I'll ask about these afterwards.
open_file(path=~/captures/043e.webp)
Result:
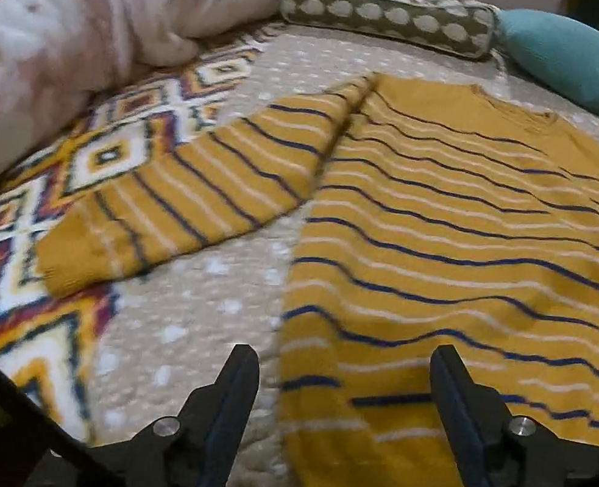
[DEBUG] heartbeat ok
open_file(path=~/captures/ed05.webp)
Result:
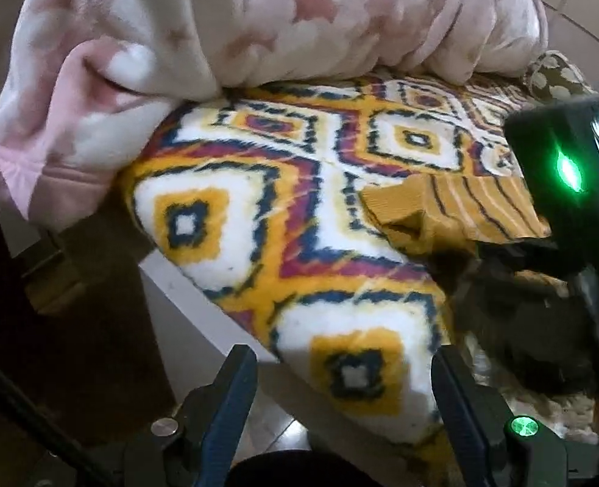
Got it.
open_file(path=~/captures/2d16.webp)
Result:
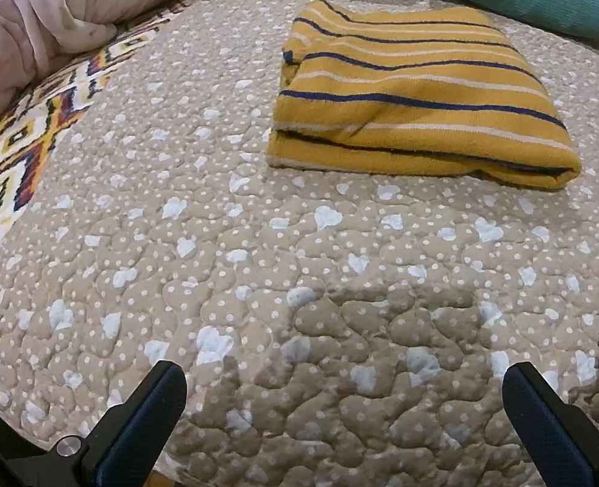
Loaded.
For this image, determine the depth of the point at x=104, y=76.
39.4 cm

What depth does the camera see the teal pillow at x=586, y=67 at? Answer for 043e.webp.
46.8 cm

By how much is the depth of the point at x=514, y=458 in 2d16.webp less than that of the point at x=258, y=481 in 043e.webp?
3.7 cm

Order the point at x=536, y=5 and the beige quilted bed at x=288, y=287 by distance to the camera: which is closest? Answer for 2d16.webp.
the beige quilted bed at x=288, y=287

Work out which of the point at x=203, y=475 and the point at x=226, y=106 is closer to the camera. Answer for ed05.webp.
the point at x=203, y=475

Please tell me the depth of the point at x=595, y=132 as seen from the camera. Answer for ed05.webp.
8.8 cm

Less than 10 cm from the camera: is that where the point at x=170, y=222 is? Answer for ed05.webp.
no

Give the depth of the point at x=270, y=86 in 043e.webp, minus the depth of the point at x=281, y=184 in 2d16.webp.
20.9 cm

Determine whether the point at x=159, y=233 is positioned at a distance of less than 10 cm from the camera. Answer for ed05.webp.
no

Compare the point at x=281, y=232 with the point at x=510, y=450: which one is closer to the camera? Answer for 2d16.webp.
the point at x=510, y=450

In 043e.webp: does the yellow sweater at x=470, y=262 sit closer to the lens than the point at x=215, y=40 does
yes

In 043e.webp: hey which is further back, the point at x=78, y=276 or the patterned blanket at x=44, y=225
the patterned blanket at x=44, y=225

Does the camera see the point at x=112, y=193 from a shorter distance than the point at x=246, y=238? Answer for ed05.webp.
no

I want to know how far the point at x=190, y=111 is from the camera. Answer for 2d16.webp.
30.8 cm

